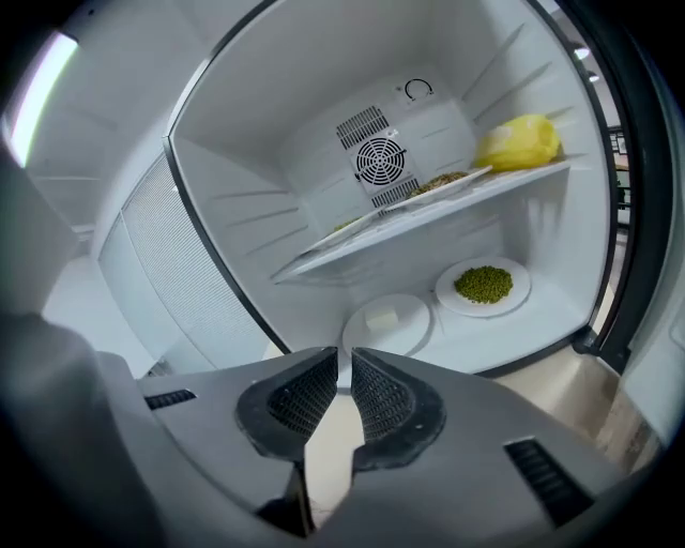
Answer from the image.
Between the point at (280, 276) and the point at (401, 318), how much farther out is the latter? No need to be exact. Spell it out.
five centimetres
Between the point at (448, 170) and the point at (335, 149), how much farther out is the latter? No need to be exact. Spell it out.
four centimetres
Between the point at (390, 149) and the point at (326, 184), how much farther out is the latter? No need to be exact. Spell it out.
six centimetres
What's the depth to the point at (416, 174)? No need to be exact. Spell it out.
twenty-four centimetres
Measure how far the point at (326, 184) and the point at (335, 149) are from each other. No need to be exact. Spell it out.
seven centimetres
